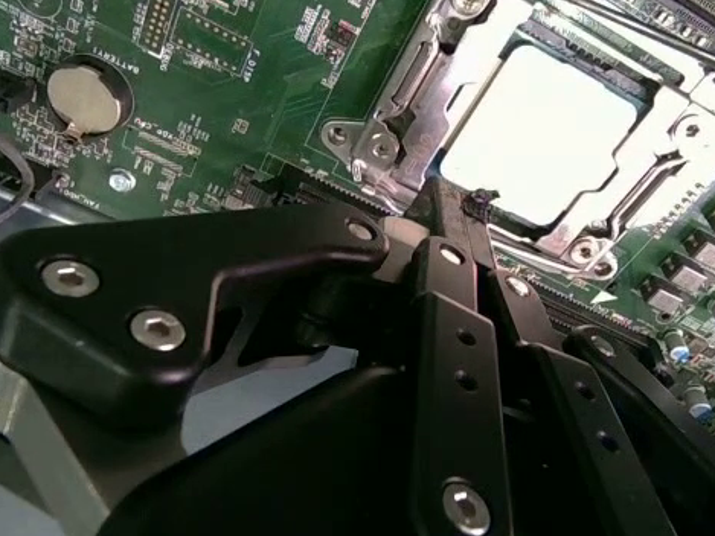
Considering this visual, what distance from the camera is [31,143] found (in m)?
0.19

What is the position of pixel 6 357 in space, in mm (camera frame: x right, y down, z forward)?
(-40, 10, 71)

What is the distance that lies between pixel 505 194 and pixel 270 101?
0.07 m

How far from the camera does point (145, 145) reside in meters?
0.18

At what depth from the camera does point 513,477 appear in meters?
0.08

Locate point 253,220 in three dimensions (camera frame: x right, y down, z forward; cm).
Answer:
(-1.7, -0.8, 9.9)

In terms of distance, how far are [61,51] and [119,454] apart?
0.14 metres

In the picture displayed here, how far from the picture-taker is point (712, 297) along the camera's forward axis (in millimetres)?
191

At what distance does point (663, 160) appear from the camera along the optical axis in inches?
6.32

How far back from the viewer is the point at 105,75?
0.17 m

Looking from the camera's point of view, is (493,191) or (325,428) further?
(493,191)

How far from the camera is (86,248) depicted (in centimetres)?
7.8

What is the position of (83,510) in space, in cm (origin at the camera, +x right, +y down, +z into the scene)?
(-2.9, 2.5, 6.6)

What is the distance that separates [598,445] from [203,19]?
13.9cm

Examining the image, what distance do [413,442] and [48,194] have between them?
0.557 ft

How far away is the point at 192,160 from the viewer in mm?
184

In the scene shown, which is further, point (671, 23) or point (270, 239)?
point (671, 23)

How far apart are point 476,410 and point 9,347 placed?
55 mm

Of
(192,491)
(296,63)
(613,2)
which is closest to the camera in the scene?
(192,491)

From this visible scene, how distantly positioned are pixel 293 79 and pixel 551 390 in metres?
0.11

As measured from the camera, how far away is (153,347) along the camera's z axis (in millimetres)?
70

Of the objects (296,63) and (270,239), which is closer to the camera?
(270,239)

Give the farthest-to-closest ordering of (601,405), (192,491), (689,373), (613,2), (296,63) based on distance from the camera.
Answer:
(689,373) → (296,63) → (613,2) → (601,405) → (192,491)
